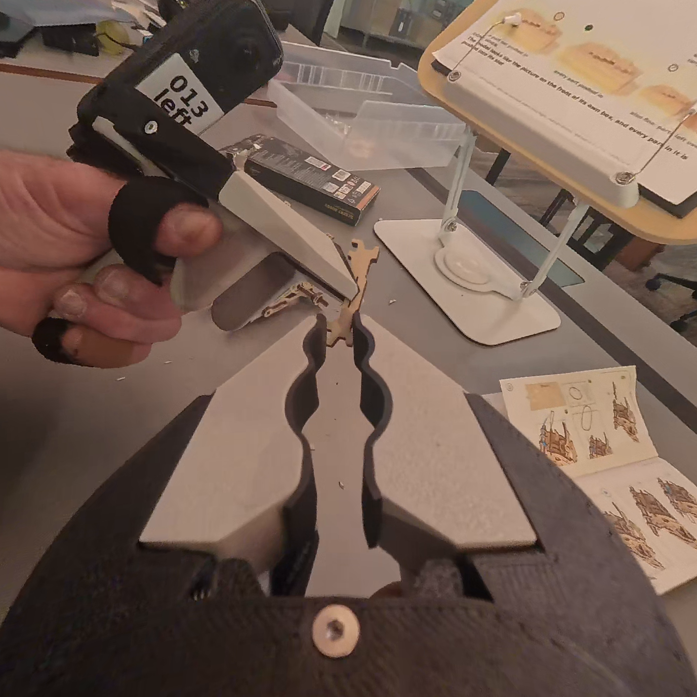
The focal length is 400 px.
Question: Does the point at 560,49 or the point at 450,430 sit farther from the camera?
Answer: point at 560,49

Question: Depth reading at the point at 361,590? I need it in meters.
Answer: 0.224

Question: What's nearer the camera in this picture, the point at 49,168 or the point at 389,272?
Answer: point at 49,168

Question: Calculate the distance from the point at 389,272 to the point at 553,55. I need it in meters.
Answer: 0.249

